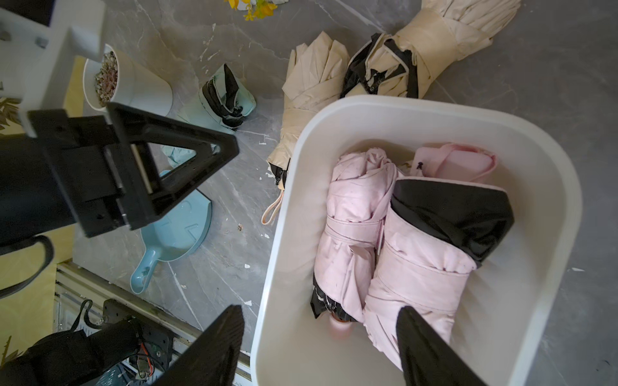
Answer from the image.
Sideways, where's the beige umbrella at [454, 27] compared to the fingertips? I need it in cm. A rough figure will do. Answer in JSON. Use signs: + is right.
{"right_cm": 12}
The white storage box at [509, 294] sits on which side of the fingers, left or right? Answer in JSON.
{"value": "right"}
How far into the scene is the beige umbrella at [454, 27], counting from the camera? I need it in cm. A rough figure will do. Answer in JSON.
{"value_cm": 20}
tcp to the white storage box at [509, 294] along the approach axis, how far
I need it in cm. A rough figure will do. Answer in JSON.
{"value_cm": 3}
